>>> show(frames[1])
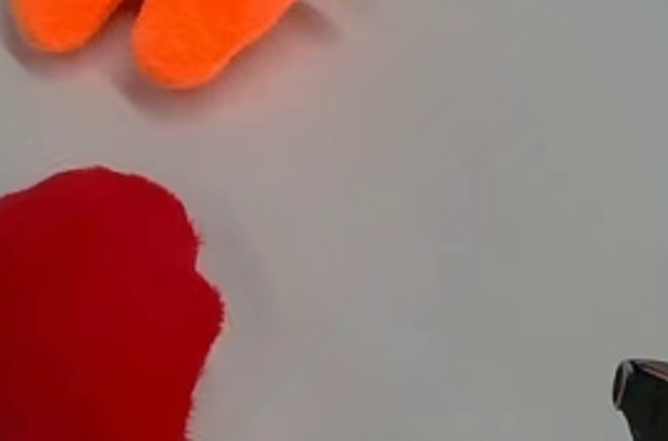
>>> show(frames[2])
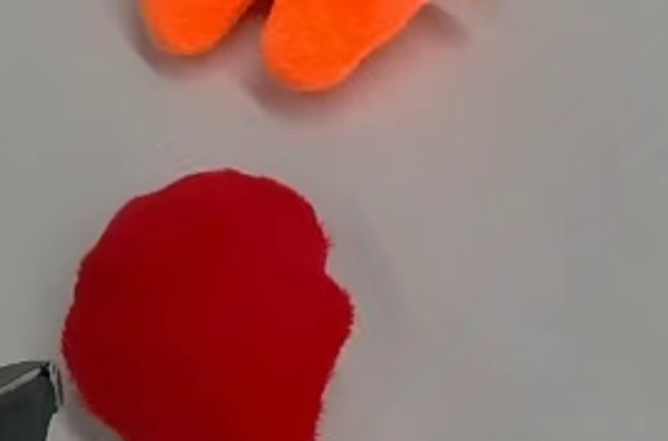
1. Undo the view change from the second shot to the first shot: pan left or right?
left
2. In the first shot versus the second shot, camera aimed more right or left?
right
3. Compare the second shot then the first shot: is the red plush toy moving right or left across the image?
left
